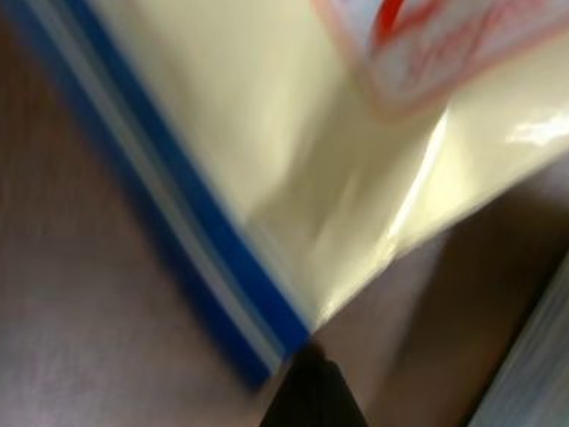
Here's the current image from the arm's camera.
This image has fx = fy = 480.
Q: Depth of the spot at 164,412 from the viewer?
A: Looks like 0.098m.
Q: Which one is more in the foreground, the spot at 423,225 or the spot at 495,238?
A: Looks like the spot at 423,225.
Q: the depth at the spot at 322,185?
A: 0.060m, roughly.
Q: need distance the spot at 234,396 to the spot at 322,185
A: I'd say 0.058m.
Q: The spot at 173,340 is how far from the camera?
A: 0.092m or so.
